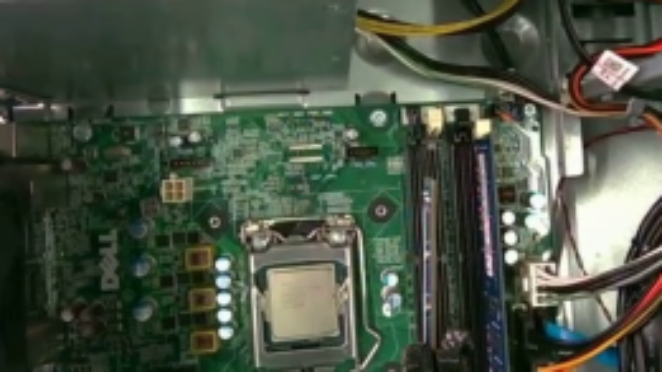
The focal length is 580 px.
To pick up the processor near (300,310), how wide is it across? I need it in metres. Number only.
0.031

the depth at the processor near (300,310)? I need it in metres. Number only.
0.253

